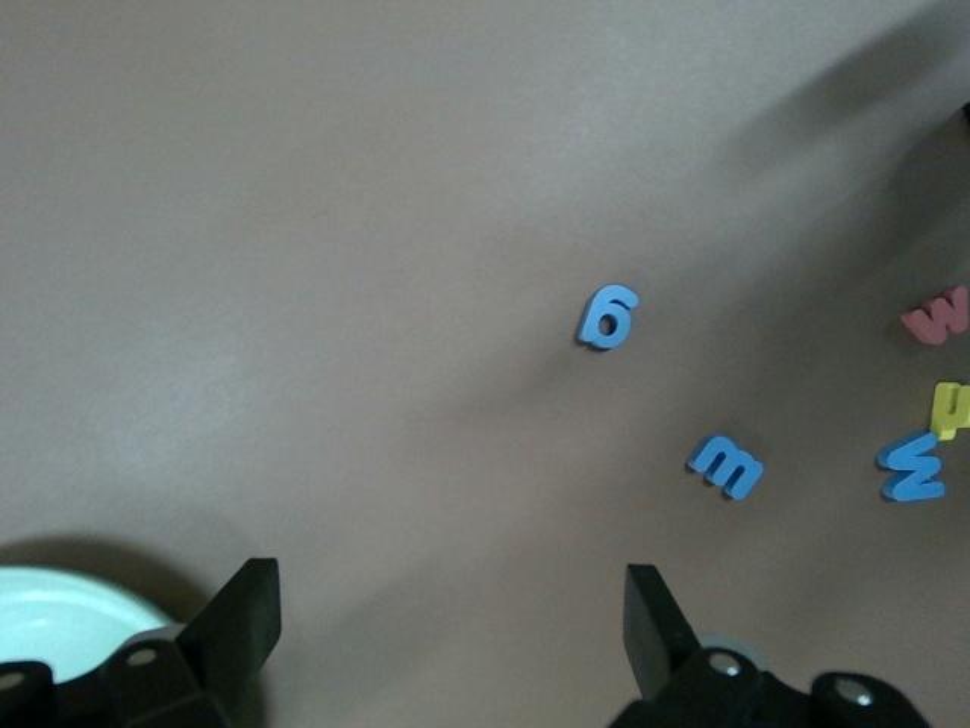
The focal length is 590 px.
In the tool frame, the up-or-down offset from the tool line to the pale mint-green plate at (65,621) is 8 cm down.
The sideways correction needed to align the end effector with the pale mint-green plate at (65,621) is 21 cm left.
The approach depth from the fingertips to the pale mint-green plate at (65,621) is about 13 cm.
